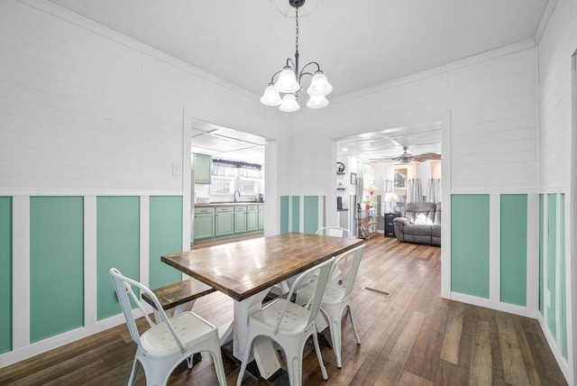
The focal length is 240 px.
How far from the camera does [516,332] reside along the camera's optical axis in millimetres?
2021

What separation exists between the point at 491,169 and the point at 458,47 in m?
1.26

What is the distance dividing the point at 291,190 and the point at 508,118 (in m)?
2.78

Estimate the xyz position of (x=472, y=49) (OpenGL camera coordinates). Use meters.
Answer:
(1.84, 1.43, -2.38)

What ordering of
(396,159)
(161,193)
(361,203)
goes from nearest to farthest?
(161,193), (396,159), (361,203)

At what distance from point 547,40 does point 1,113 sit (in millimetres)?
4147

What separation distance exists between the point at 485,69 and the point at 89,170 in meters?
3.88

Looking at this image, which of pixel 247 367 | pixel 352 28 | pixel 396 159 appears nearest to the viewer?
pixel 247 367

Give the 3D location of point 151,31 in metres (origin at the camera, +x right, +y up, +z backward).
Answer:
(-1.23, 1.45, -2.15)

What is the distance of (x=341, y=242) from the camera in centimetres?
220

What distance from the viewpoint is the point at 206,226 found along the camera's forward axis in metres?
5.90

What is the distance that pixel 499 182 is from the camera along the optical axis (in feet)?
7.85

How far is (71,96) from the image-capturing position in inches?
76.4

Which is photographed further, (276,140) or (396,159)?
(396,159)

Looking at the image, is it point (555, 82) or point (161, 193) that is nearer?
point (555, 82)

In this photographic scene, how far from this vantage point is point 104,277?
2088mm

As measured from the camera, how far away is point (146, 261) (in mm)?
2346

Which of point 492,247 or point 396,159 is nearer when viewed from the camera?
point 492,247

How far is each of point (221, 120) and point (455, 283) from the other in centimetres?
333

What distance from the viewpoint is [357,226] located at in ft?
21.3

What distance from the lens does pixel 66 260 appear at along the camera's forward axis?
191 centimetres

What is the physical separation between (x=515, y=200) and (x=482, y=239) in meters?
0.48

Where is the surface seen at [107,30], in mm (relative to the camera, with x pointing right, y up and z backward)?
(-1589, 1430, -2102)
